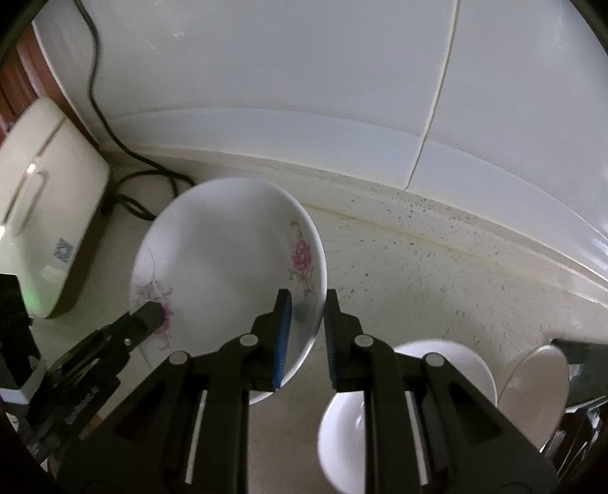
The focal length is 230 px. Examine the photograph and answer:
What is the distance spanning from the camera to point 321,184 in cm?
23.5

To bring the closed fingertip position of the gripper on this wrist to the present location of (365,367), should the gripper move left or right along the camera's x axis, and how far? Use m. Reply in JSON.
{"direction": "right", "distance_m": 0.019}

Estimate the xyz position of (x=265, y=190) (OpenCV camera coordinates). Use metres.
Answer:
(-0.026, -0.034, 0.150)

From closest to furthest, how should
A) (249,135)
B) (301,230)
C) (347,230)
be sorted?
(301,230)
(249,135)
(347,230)

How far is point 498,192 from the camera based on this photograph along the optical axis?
154 mm

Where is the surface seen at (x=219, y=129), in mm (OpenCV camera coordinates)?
(-88, -115, 208)

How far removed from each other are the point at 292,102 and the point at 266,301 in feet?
0.496

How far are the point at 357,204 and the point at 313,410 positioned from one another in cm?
22.0

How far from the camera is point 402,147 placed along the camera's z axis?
0.165 m

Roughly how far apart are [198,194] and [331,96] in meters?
0.121

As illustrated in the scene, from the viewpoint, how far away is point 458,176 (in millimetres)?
163

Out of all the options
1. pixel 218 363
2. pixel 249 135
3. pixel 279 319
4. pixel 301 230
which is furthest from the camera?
pixel 249 135

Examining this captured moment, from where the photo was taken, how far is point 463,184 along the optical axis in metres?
0.167

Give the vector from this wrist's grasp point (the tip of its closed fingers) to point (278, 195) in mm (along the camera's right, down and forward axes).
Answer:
(-18, -66, 18)

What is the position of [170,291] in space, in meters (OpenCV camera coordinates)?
(-0.103, 0.038, 0.153)

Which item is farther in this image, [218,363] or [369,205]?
[369,205]

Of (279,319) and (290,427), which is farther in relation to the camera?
(290,427)

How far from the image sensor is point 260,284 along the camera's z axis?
152 millimetres

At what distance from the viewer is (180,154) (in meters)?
0.251

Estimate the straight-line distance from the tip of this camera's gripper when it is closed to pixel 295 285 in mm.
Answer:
17

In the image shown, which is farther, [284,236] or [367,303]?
[367,303]

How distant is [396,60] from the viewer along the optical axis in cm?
10.4

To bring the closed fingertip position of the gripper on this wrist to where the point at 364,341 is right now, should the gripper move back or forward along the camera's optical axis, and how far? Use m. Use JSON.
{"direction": "back", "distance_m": 0.053}

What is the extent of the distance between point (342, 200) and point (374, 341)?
0.624 ft

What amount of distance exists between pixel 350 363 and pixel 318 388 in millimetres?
155

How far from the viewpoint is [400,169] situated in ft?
0.602

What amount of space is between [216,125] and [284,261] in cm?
16.2
